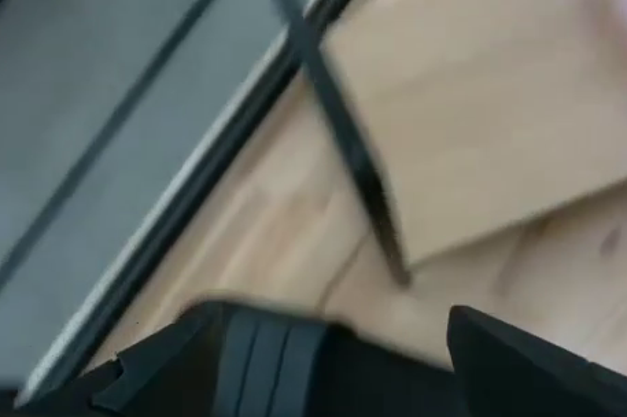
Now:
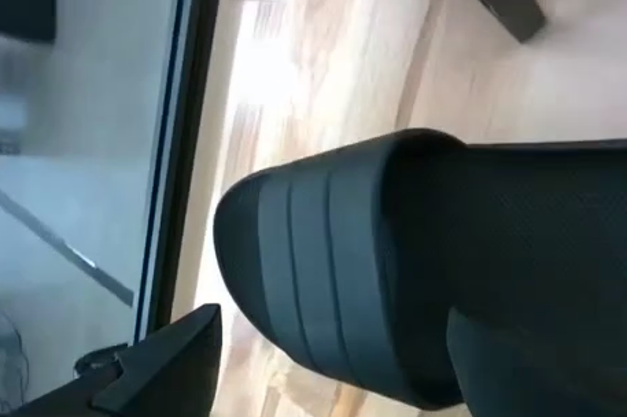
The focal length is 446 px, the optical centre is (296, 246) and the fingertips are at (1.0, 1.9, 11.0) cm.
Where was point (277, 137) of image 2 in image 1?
[242, 270]
